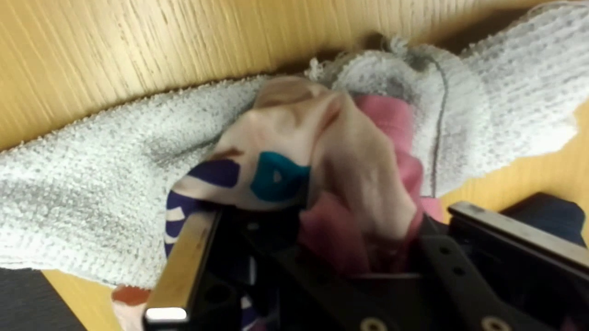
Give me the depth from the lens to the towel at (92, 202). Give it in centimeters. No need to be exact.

18 cm.

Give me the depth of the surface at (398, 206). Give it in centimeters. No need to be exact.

11 cm.

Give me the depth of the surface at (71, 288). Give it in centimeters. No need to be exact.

22 cm.

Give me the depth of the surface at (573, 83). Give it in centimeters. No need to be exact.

15 cm.

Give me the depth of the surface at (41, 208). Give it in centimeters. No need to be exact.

17 cm.

